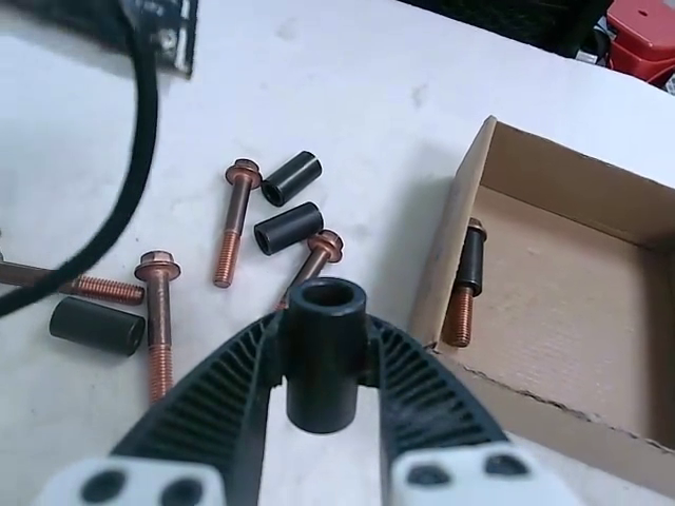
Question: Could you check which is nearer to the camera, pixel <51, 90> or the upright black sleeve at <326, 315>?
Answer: Between pixel <51, 90> and the upright black sleeve at <326, 315>, the one closer to the camera is the upright black sleeve at <326, 315>.

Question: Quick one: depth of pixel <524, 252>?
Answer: The z-distance from the camera to pixel <524, 252> is 28.9 centimeters.

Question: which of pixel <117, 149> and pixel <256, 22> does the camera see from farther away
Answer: Checking pixel <117, 149> against pixel <256, 22>, the farther from the camera turns out to be pixel <256, 22>.

